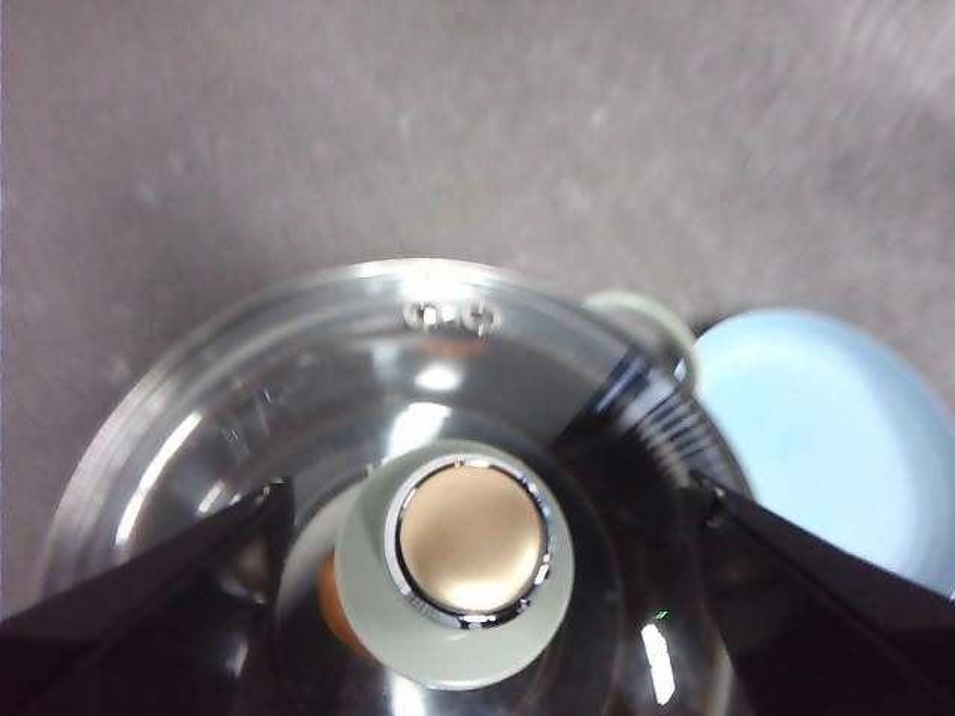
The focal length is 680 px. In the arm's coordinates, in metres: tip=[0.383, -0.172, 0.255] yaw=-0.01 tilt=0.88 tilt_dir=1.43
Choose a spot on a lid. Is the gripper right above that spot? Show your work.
Lid: at (469, 458)
Where the gripper would land: (461, 553)
Error right in the picture: about 0.002 m
Error up in the picture: about 0.026 m
Picture right, in the arm's axes = (cos(yaw), sin(yaw)) = (cos(-0.01), sin(-0.01)) = (1.000, -0.010)
Picture up, in the arm's axes = (-sin(yaw), cos(yaw)) = (0.010, 1.000)
Move = error right * picture right + error up * picture up = 0.002 * (1.000, -0.010) + 0.026 * (0.010, 1.000) = (0.002, 0.026) m
New position = tip + move = (0.383, -0.172) + (0.002, 0.026) = (0.385, -0.146) m
Distance to move = sqrt(0.002^2 + 0.026^2) = 0.026 m
Lined up (within 0.02 m)? 0.026 >= 0.02, so no
